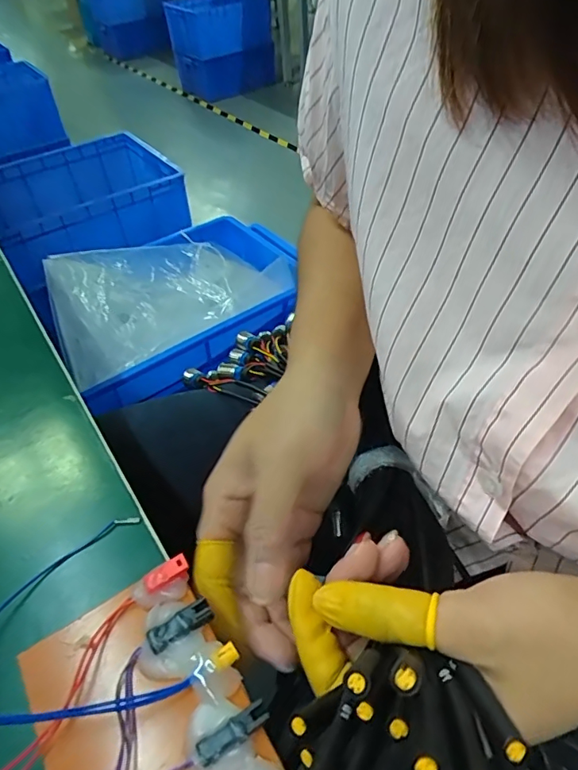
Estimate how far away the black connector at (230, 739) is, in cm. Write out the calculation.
Edge pixels: (193, 763), (266, 710)
Real size: about 3.2 cm
Apparent size = sqrt((266 - 193)^2 + (763 - 710)^2) = 90 px
Focal length: about 490 px
Depth = focal length * real size / apparent size = 490 * 3.2 / 90 = 17.4 cm
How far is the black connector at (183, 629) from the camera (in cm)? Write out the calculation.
Edge pixels: (148, 645), (209, 606)
Real size: about 2.9 cm
Apparent size = sqrt((209 - 148)^2 + (645 - 606)^2) = 72 px
Depth = focal length * real size / apparent size = 490 * 2.9 / 72 = 19.7 cm
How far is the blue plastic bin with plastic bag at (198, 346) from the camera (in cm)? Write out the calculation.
Edge pixels: (81, 394), (295, 252)
Real size: about 42.9 cm
Apparent size = sqrt((295 - 81)^2 + (394 - 252)^2) = 257 px
Depth = focal length * real size / apparent size = 490 * 42.9 / 257 = 81.8 cm
